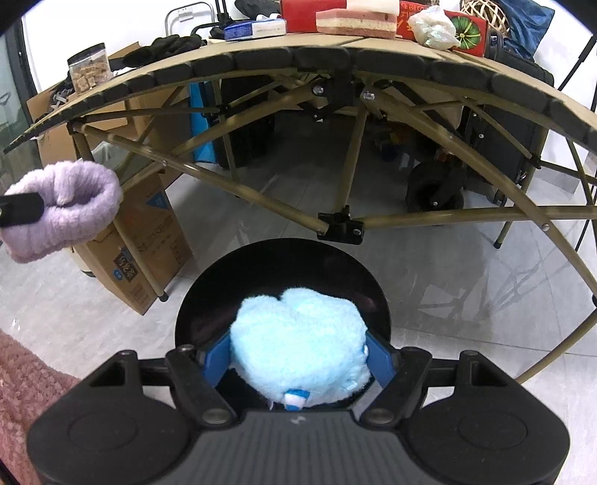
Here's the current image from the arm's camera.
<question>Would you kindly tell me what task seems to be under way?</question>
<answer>The gripper seems to be putting a fluffy blue item into, or taking it out of, a round black container.</answer>
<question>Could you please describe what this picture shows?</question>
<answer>A black gripper holds a fluffy light blue item above a round black container on a grey tiled floor, beside a folding-frame table with assorted things on top.</answer>
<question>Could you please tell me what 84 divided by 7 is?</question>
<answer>It is 12.</answer>
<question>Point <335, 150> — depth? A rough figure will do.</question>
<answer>1.04 m.</answer>
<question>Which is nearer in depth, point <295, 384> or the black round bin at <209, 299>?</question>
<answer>Point <295, 384>.</answer>
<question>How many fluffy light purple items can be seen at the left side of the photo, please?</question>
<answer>Just one.</answer>
